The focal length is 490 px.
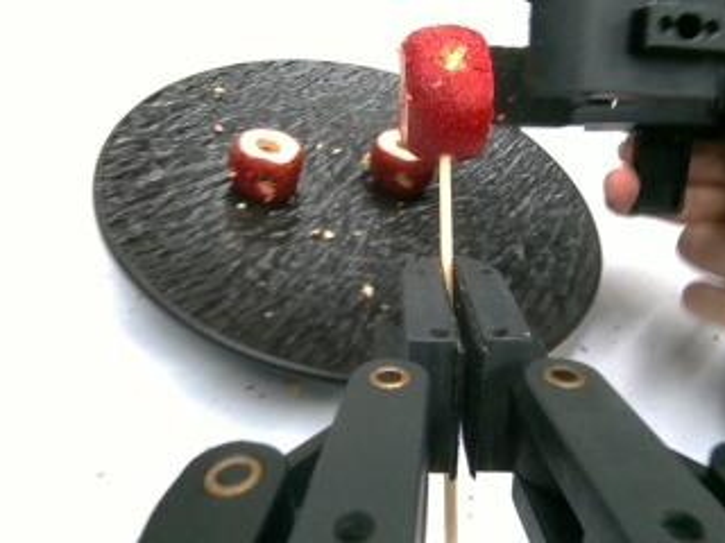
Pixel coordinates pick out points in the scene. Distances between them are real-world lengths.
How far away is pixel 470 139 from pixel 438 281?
30 millimetres

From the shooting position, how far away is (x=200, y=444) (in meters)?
0.14

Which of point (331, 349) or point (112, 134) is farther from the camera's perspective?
point (112, 134)

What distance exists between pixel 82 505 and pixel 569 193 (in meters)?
0.22

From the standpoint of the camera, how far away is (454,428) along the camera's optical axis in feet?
0.26

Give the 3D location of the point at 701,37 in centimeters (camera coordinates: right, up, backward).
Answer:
(6.8, 4.7, -9.4)

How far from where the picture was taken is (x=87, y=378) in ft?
0.50

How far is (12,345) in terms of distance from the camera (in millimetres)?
157

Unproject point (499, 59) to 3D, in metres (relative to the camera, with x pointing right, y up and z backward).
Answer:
(0.043, 0.066, -0.149)

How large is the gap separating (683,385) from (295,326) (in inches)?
6.13

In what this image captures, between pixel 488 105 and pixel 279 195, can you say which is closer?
pixel 488 105

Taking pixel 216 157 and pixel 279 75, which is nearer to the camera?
pixel 216 157

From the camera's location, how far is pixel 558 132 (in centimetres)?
32.5

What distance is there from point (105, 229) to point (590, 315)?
0.623 ft

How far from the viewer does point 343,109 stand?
0.26 metres

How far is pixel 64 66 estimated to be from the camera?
10.59 inches

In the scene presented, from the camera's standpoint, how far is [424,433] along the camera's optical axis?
60mm
